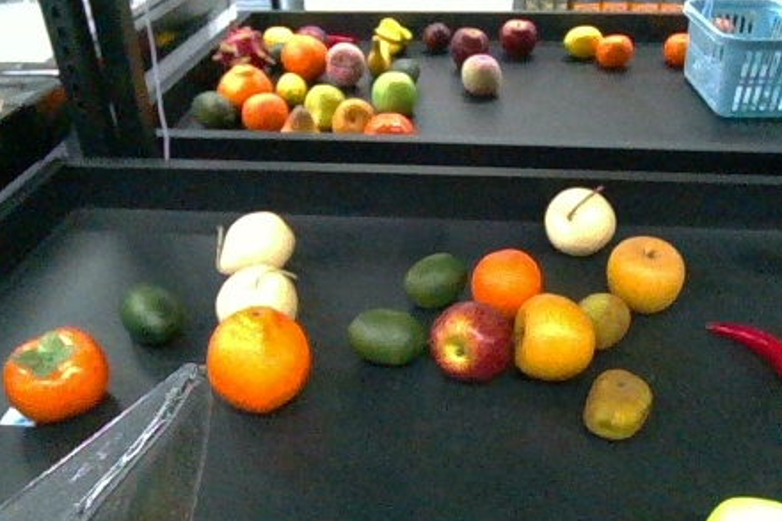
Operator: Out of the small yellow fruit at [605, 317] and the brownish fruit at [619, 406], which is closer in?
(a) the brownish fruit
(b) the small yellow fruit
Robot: a
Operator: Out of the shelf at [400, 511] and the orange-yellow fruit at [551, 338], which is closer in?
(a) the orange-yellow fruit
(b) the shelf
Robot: b
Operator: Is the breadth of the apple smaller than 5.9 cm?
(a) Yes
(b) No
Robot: b
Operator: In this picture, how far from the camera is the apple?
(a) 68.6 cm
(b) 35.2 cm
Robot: a
